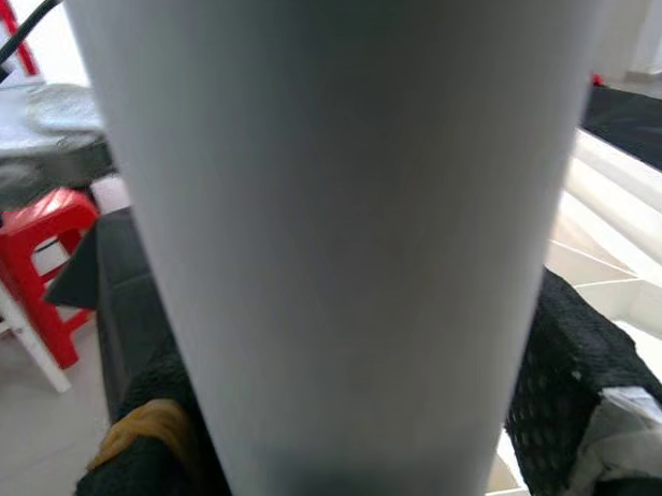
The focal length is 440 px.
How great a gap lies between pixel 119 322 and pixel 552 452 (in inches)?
14.59

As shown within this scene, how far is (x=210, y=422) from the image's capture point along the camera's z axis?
0.07 m

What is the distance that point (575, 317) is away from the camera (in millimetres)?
69

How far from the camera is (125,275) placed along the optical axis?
0.43 meters

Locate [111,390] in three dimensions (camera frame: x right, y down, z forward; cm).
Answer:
(-15.6, 10.1, 31.0)

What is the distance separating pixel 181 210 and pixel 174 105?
13 mm

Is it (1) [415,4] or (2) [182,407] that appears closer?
(1) [415,4]

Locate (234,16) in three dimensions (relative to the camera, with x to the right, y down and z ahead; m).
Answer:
(-0.010, -0.025, 0.046)

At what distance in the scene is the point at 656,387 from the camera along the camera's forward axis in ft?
0.21

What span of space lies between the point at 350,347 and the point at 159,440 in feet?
0.10

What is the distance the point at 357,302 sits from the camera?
0.177ft

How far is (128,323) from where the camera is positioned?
0.37 metres

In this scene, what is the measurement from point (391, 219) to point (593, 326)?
0.04 m

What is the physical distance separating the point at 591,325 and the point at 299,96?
5.6 centimetres

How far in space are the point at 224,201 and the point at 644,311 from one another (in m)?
0.34

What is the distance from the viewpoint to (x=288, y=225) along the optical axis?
51mm

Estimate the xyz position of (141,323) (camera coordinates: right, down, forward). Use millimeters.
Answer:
(-159, 63, 365)

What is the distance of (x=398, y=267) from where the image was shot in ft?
0.17

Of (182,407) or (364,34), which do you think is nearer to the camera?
(364,34)

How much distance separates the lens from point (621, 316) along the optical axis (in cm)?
30.4
